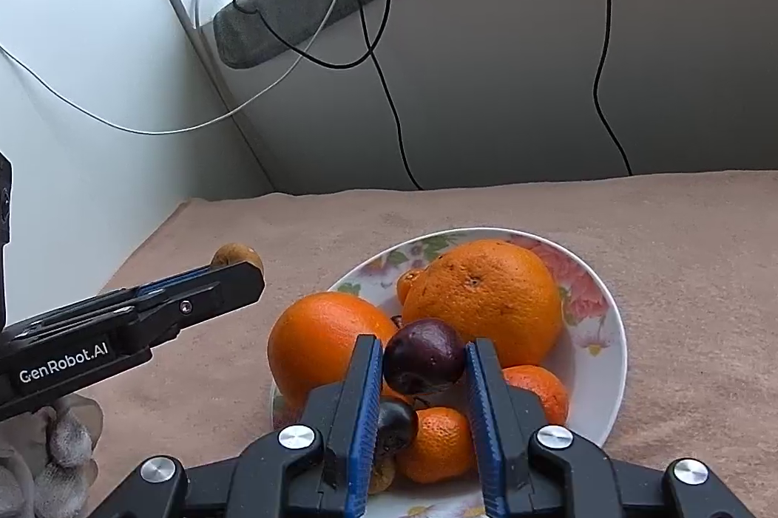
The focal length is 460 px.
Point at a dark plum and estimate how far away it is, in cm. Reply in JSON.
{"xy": [425, 354], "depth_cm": 11.6}
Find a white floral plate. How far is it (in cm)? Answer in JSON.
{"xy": [446, 513], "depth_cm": 15.7}
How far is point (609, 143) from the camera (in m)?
0.423
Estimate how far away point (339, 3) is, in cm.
42.7
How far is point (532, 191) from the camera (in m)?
0.332
